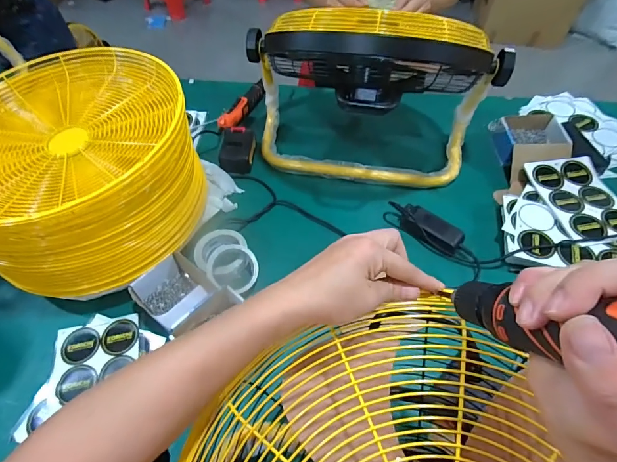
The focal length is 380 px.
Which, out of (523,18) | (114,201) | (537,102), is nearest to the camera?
(114,201)

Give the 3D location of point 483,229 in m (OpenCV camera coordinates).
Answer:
(0.381, -0.003, 0.842)

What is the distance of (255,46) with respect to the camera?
76.3cm

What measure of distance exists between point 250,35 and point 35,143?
17.80 inches

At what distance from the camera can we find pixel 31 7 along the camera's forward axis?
3.600 ft

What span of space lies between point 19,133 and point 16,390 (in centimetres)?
45.1

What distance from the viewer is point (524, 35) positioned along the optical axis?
7.772ft

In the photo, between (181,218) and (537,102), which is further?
(537,102)

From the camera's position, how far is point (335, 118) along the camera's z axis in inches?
39.69

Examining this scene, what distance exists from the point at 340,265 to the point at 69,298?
623 mm

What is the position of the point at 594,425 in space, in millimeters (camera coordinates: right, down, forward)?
(124, 84, 170)

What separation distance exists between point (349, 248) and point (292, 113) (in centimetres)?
79.9

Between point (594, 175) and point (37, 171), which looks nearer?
point (37, 171)

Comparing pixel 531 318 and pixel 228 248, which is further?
pixel 228 248

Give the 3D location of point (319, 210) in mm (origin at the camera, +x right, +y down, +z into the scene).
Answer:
(22, -45, 854)

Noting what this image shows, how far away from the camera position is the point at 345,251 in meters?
0.297

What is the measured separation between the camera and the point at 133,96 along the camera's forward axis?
2.310 feet

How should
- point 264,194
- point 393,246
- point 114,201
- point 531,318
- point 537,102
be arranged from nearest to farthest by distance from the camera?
1. point 531,318
2. point 393,246
3. point 114,201
4. point 264,194
5. point 537,102

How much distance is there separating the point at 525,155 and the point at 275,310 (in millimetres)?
828

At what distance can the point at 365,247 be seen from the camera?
11.79 inches

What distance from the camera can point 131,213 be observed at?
0.604 metres

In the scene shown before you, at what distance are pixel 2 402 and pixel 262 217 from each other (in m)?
0.574

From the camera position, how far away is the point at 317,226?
2.726ft
